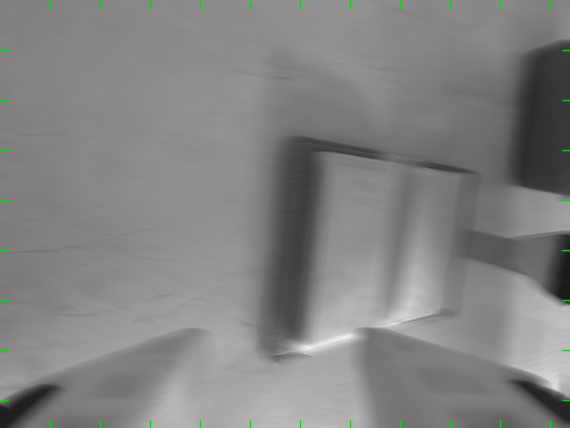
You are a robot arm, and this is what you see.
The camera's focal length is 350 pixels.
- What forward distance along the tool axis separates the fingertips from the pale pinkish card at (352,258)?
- 0.078 m.
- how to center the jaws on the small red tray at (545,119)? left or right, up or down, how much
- 0.214 m to the right and 0.019 m up.
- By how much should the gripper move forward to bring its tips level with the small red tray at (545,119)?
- 0.215 m.
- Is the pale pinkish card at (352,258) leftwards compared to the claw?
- No.
